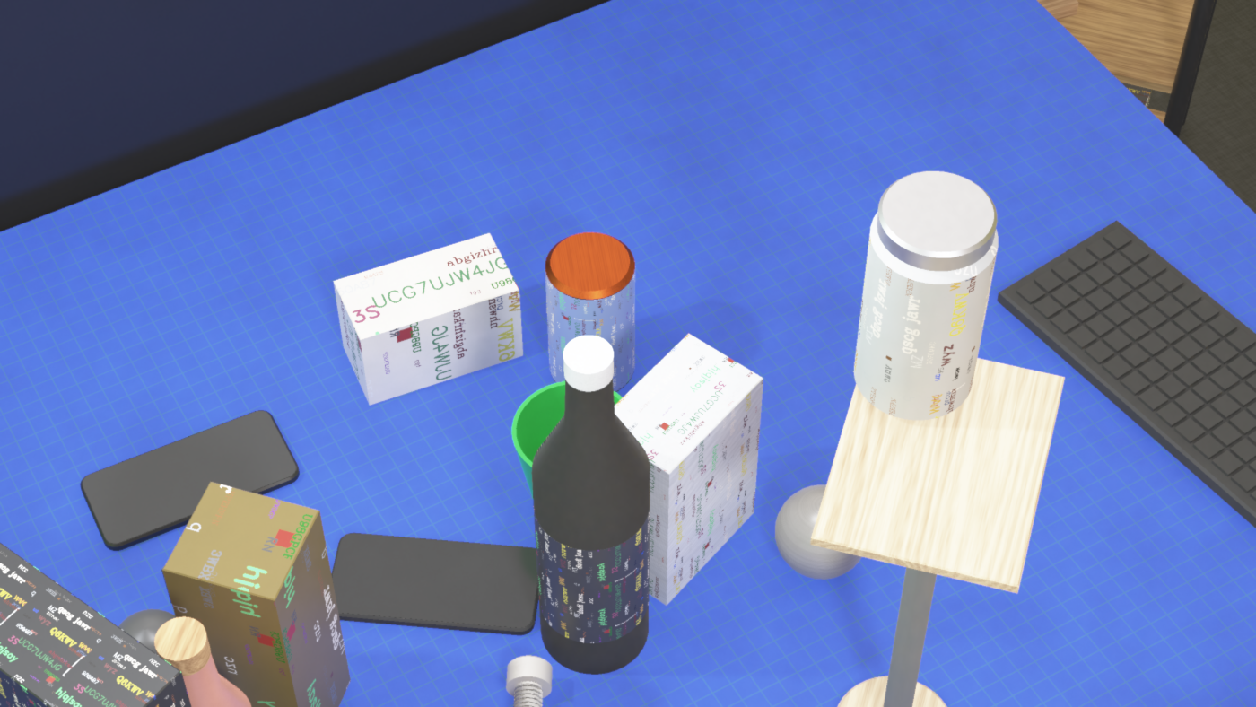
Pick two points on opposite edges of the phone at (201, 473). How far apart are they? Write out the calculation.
Actual size ≈ 15.0 cm
Endpoints: (92, 517), (285, 441)
Size in the image = √((285 − 92)² + (517 − 441)²) = 207 px
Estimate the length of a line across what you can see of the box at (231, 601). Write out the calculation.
Actual size ≈ 10.2 cm
Endpoints: (174, 612), (332, 584)
Size in the image = √((332 − 174)² + (612 − 584)²) = 160 px
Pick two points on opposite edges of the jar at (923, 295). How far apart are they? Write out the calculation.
Actual size ≈ 6.8 cm
Endpoints: (863, 288), (987, 303)
Size in the image = √((987 − 863)² + (303 − 288)²) = 125 px
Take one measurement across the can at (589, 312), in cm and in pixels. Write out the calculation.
Actual size ≈ 6.4 cm
Endpoints: (547, 312), (634, 312)
Size in the image = 634 − 547 = 87 px
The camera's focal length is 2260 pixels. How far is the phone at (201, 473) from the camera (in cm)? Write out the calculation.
Distance = focal length × actual size ÷ size in the image = 2260 × 15.0 ÷ 207 = 163.8 cm
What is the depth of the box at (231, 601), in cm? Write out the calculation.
Distance = focal length × actual size ÷ size in the image = 2260 × 10.2 ÷ 160 = 144.1 cm
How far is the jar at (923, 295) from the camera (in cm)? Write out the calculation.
Distance = focal length × actual size ÷ size in the image = 2260 × 6.8 ÷ 125 = 122.9 cm
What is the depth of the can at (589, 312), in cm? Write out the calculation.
Distance = focal length × actual size ÷ size in the image = 2260 × 6.4 ÷ 87 = 166.3 cm
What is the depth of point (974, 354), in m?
1.282
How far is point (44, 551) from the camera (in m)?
1.629
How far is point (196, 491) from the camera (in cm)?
165.4
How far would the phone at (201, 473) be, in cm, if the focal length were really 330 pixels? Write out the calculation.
Distance = focal length × actual size ÷ size in the image = 330 × 15.0 ÷ 207 = 23.9 cm
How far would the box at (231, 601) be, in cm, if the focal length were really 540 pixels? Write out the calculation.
Distance = focal length × actual size ÷ size in the image = 540 × 10.2 ÷ 160 = 34.4 cm
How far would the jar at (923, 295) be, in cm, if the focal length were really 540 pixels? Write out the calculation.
Distance = focal length × actual size ÷ size in the image = 540 × 6.8 ÷ 125 = 29.4 cm
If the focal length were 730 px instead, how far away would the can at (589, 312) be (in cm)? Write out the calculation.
Distance = focal length × actual size ÷ size in the image = 730 × 6.4 ÷ 87 = 53.7 cm
